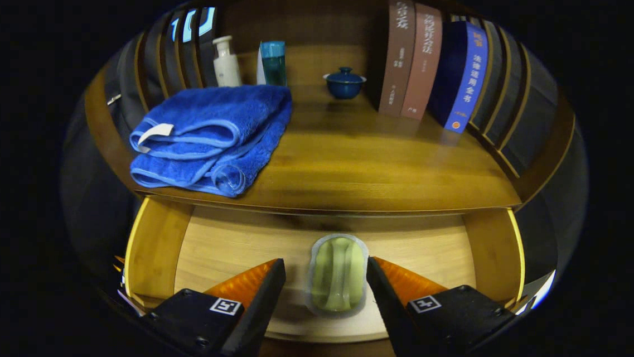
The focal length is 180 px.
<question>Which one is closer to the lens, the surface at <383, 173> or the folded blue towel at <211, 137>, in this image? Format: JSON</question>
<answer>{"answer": "folded blue towel at <211, 137>"}</answer>
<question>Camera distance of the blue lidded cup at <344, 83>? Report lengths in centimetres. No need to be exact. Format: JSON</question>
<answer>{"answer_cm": 26}</answer>
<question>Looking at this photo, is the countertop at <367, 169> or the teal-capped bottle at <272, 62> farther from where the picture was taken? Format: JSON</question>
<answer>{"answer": "teal-capped bottle"}</answer>
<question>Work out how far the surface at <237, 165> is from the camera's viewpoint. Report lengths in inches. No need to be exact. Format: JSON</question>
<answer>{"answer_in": 6}</answer>
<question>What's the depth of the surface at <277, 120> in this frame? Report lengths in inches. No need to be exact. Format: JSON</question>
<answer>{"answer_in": 8}</answer>
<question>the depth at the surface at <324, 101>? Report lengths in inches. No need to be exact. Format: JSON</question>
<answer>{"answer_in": 12}</answer>
